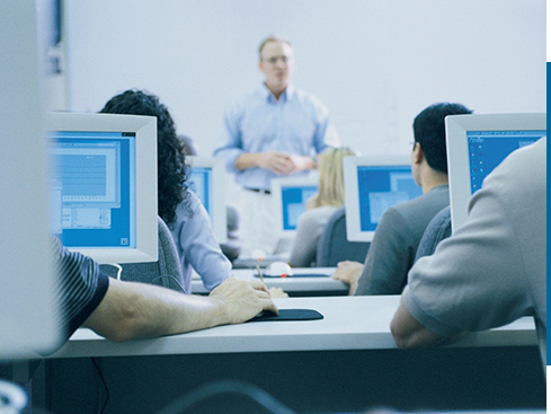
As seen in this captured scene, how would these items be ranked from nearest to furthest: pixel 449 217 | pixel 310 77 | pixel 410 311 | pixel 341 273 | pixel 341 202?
pixel 410 311
pixel 449 217
pixel 341 273
pixel 341 202
pixel 310 77

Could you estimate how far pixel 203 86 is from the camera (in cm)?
558

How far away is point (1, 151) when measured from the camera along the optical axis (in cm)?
42

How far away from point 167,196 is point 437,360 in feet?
2.65

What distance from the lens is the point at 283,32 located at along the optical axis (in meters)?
5.66

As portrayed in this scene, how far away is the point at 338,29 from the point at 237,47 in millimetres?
916

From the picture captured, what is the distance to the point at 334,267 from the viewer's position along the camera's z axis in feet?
8.57

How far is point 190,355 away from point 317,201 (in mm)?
2233

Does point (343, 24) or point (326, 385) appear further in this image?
point (343, 24)

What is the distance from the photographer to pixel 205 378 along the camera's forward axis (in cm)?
113

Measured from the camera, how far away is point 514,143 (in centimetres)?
142

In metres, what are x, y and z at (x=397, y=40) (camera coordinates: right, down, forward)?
(1.10, -1.50, 5.80)

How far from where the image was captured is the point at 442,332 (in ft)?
2.66

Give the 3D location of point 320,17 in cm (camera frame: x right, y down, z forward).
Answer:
(40, -167, 567)

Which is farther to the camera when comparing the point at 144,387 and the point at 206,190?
the point at 206,190

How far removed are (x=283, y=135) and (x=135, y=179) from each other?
360 cm

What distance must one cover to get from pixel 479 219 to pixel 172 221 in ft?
3.58

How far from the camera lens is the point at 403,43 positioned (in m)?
5.80

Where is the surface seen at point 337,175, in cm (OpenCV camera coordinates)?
(31, -16, 327)

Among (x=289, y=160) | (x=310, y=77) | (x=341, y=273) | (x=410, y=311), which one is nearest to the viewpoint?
(x=410, y=311)

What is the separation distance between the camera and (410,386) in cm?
114

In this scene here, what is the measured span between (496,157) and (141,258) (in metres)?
0.79

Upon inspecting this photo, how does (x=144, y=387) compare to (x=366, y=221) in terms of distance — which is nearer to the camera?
(x=144, y=387)
